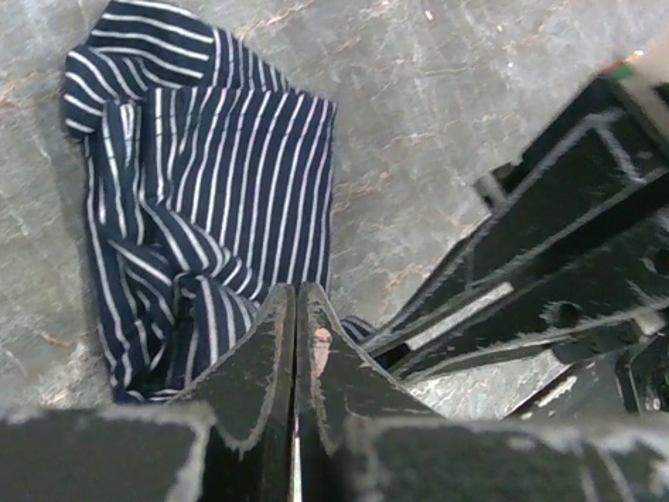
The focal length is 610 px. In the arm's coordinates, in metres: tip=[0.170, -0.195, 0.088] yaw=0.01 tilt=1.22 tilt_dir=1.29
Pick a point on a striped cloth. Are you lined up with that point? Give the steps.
Striped cloth: pixel (205, 137)
Spot straight below the gripper: (190, 314)
Offset right in the image ≈ 0.013 m
Offset up in the image ≈ 0.068 m
Image right, in the arm's axes = (cos(yaw), sin(yaw)) = (cos(0.01), sin(0.01)) = (1.000, 0.010)
Image up, in the arm's axes = (-sin(yaw), cos(yaw)) = (-0.010, 1.000)
Move = offset right × image right + offset up × image up = 0.013 × (1.000, 0.010) + 0.068 × (-0.010, 1.000) = (0.012, 0.068) m
Goal = tip + move = (0.170, -0.195) + (0.012, 0.068) = (0.182, -0.127) m
Distance to move = √(0.012² + 0.068²) = 0.069 m
Lined up (within 0.02 m)? 0.069 ≥ 0.02, so no
